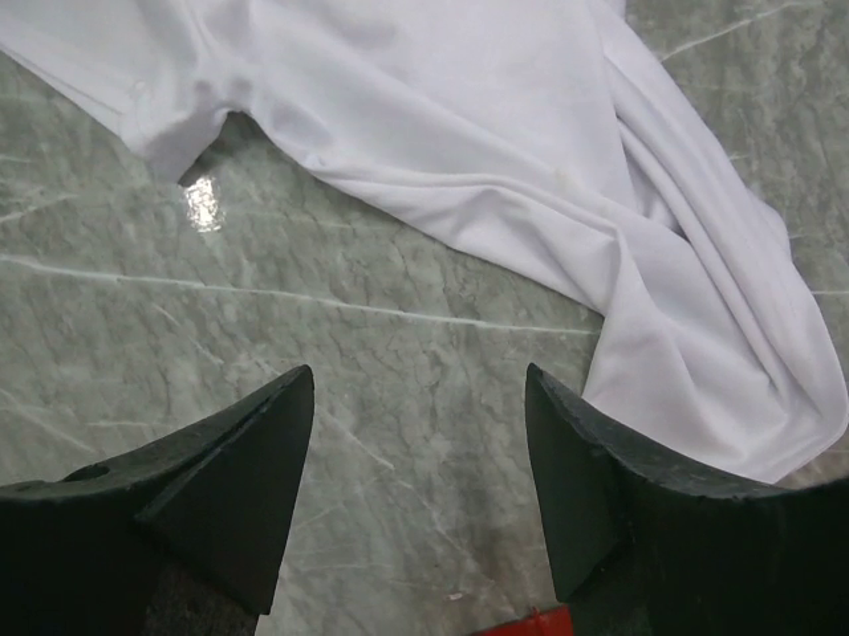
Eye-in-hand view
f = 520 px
> How much do the fingers need to go left or right to get in line with the white cloth located at column 518, row 129? Answer in centimetres.
right 4.6 centimeters
> gripper pushed 29 centimeters where it points... still short of the white cloth located at column 518, row 129? Answer yes or no.
no
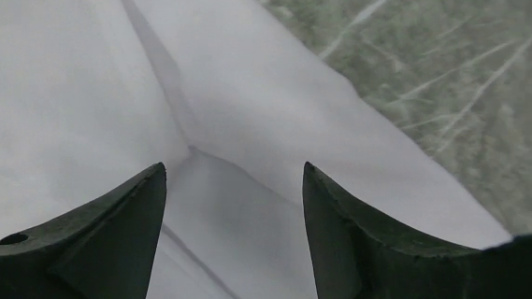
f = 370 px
> How much do the fingers need to go left or right to get in line with the white cloth located at column 104, row 53? Answer in centimetres.
left 6.4 centimeters
> gripper pushed 10 centimeters where it points... still short of the white cloth located at column 104, row 53? Answer yes or no.
no
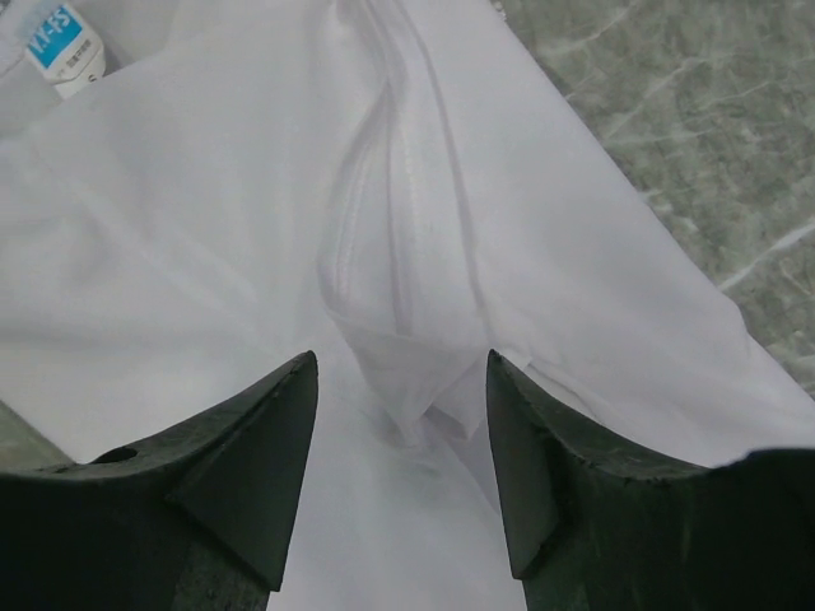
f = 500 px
> How much do the fingers need to go left or right to get in line with the white cloth located at column 344, row 178? Answer in centimetres.
left 2.4 centimeters
> gripper pushed 20 centimeters where it points... still short of the white cloth located at column 344, row 178? Answer yes or no.
no
